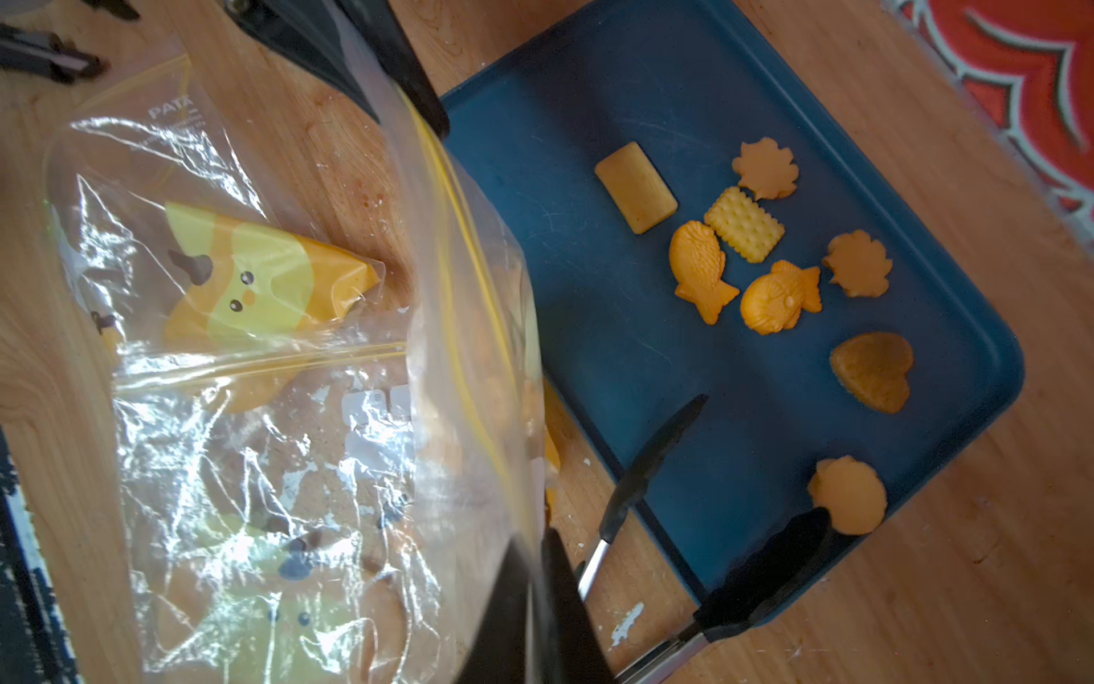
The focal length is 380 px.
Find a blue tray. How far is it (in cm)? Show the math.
Pixel: (662, 74)
Endpoints: (552, 381), (873, 166)
Size in pixels = √((873 - 552)² + (381 - 166)²) = 386 px
Real size ≈ 27.1 cm
Distance from the camera = focal length · real size / size in pixels = 380 · 27.1 / 386 = 26.7 cm
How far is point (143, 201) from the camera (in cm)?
21.9
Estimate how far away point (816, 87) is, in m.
0.298
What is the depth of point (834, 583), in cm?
24.2
